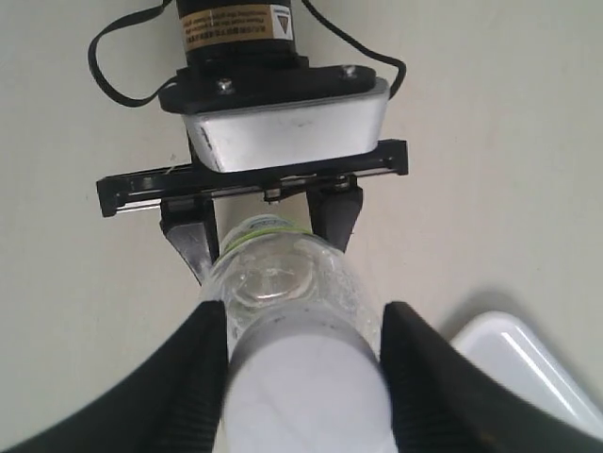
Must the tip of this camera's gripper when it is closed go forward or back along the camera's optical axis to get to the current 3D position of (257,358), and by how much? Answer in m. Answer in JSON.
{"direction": "back", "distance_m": 0.031}

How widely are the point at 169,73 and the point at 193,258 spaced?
0.504ft

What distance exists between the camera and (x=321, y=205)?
244mm

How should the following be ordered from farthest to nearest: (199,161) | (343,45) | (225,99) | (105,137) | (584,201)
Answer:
(584,201)
(343,45)
(105,137)
(199,161)
(225,99)

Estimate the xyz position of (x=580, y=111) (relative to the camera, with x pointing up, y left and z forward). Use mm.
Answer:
(78, -227, 380)

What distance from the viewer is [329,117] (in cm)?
16.7

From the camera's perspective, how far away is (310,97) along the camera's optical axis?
167 millimetres

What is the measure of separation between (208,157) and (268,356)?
97mm

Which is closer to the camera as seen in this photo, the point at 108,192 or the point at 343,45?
the point at 108,192

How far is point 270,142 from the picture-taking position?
166 millimetres

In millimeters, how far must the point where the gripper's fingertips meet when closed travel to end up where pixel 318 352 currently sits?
29

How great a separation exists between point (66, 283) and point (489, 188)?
317 mm

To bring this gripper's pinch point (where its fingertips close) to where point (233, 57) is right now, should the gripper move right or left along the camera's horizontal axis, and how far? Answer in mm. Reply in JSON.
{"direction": "left", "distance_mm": 32}

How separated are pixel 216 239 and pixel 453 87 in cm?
22.9

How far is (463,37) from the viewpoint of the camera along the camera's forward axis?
36.4cm

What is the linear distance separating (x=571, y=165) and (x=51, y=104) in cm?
39.3

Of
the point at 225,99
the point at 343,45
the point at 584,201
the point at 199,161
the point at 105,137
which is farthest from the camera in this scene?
the point at 584,201

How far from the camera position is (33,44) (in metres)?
0.316

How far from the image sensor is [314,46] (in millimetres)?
345

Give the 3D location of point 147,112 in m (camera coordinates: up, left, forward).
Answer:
(0.067, 0.107, 0.326)

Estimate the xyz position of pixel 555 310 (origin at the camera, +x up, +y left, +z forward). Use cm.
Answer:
(-8.1, -20.3, 37.3)

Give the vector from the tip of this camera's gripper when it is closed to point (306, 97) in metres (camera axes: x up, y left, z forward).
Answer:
(0.073, -0.001, 0.046)

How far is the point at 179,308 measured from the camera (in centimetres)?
32.7

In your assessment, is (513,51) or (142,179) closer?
(142,179)

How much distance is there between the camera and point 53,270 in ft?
1.032

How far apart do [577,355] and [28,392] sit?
0.406 metres

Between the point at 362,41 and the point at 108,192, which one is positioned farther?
the point at 362,41
